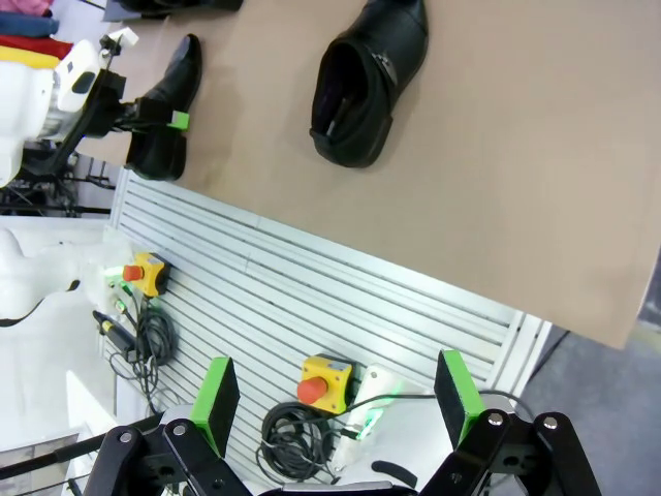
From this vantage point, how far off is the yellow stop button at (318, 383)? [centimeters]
55.8 cm
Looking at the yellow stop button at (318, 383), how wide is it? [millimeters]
71 mm
